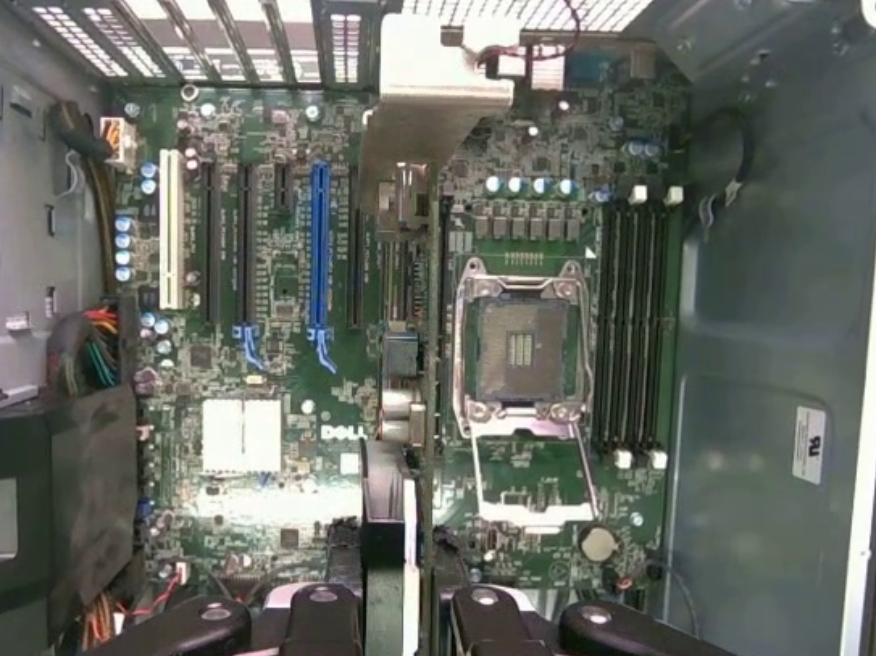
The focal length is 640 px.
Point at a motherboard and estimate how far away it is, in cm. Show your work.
Position in the image: (278, 298)
Endpoints: (143, 318), (674, 331)
Apparent span = √((674 − 143)² + (331 − 318)²) = 531 px
Actual span ≈ 30.2 cm
Depth = focal length × actual span / apparent span = 640 × 30.2 / 531 = 36.4 cm
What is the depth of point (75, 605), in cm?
27.9
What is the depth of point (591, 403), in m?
0.366
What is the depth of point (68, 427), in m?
0.265
